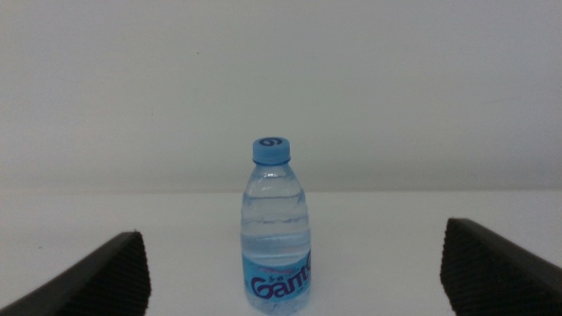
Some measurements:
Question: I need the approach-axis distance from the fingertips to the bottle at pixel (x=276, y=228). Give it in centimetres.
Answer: 19.2cm

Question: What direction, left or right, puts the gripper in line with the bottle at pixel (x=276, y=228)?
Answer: left

